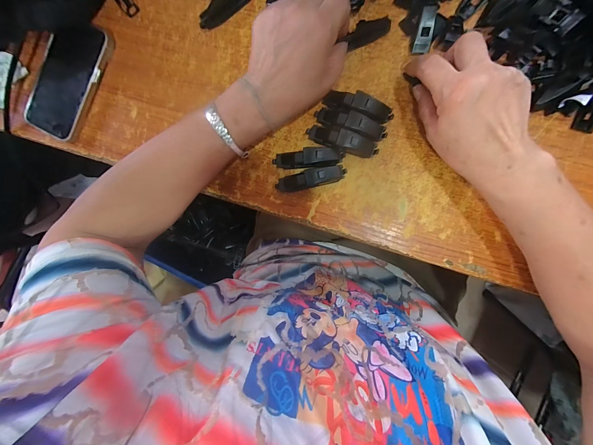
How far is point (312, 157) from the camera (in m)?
0.274
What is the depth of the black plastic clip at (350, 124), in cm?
27.9
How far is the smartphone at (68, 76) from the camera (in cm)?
31.9
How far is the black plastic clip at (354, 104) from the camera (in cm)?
27.8
